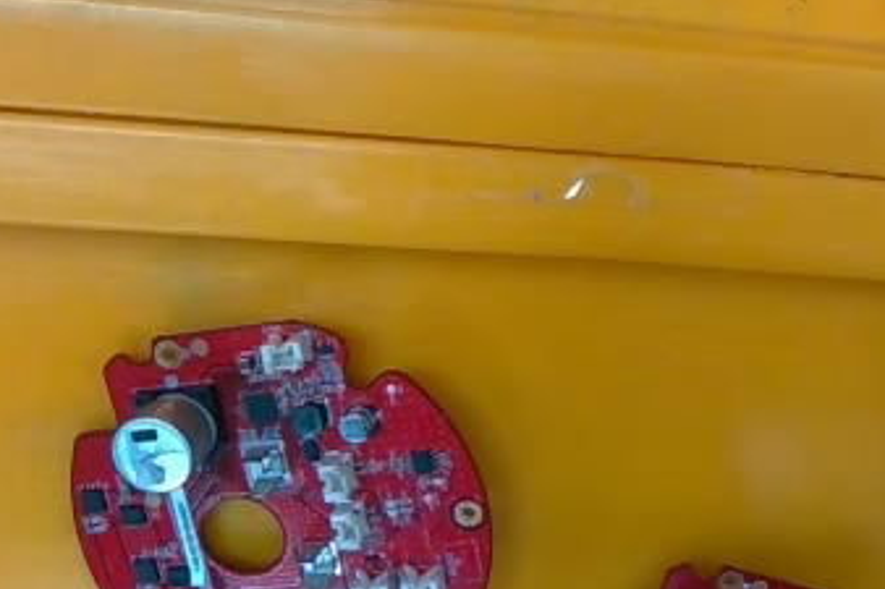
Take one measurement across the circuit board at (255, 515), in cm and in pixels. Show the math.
Physical size ≈ 9.0 cm
Edges: (74, 515), (488, 515)
Apparent size = 488 − 74 = 414 px
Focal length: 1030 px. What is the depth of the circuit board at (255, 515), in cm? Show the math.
Distance = focal length × physical size ÷ apparent size = 1030 × 9.0 ÷ 414 = 22.4 cm
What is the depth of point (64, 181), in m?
0.141
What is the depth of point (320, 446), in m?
0.214
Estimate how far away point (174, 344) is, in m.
0.210
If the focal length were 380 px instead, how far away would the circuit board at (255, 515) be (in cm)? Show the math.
Distance = focal length × physical size ÷ apparent size = 380 × 9.0 ÷ 414 = 8.3 cm
